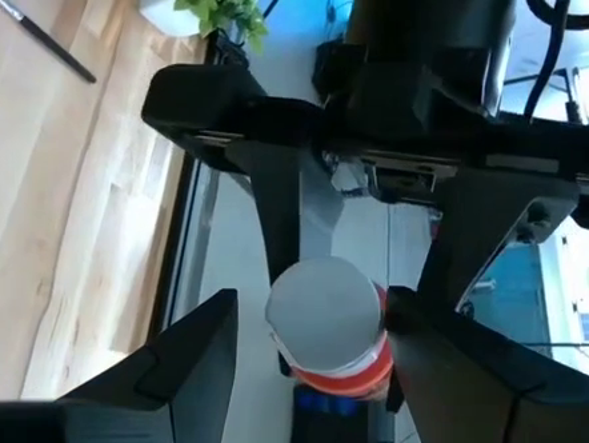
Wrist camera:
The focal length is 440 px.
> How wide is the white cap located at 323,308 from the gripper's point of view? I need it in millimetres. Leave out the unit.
26
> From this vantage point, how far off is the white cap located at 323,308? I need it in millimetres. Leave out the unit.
102
